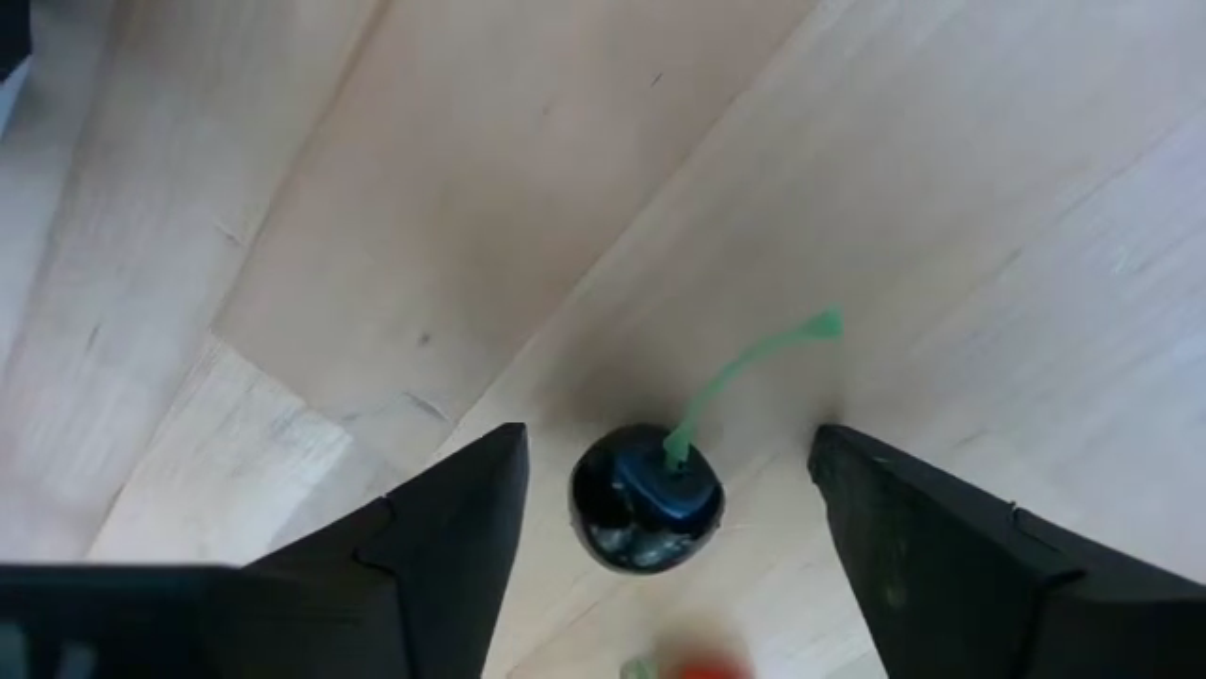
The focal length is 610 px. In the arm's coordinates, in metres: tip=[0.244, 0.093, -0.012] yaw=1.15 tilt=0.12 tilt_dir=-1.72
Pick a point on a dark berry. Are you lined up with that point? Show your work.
Dark berry: pixel (647, 500)
Where the gripper would land: (665, 451)
Gap right in the picture ~ -0.003 m
Gap up in the picture ~ -0.003 m
Picture right, in the arm's axes = (cos(yaw), sin(yaw)) = (cos(1.15), sin(1.15)) = (0.408, 0.913)
Picture up, in the arm's axes = (-sin(yaw), cos(yaw)) = (-0.913, 0.408)
Move = gap right * picture right + gap up * picture up = -0.003 * (0.408, 0.913) + (-0.003) * (-0.913, 0.408) = (0.002, -0.004) m
Target = tip + move = (0.244, 0.093) + (0.002, -0.004) = (0.246, 0.089) m
Length of the move = sqrt(0.002**2 + (-0.004)**2) = 0.004 m
Lined up (within 0.02 m)? 0.004 < 0.02, so yes
